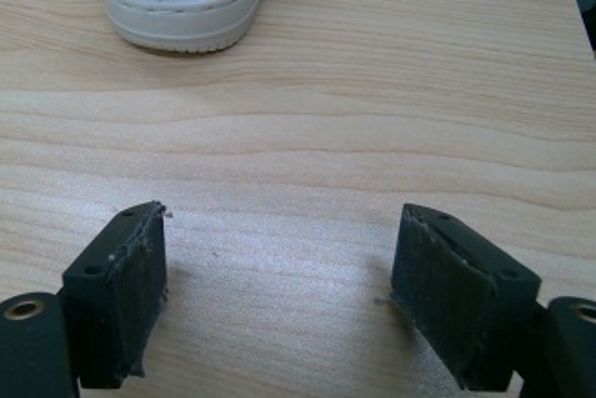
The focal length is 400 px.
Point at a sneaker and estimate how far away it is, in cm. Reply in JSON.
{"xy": [197, 26], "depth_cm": 13.8}
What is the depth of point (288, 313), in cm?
10.3
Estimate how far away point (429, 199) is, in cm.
12.1
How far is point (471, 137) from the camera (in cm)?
13.3
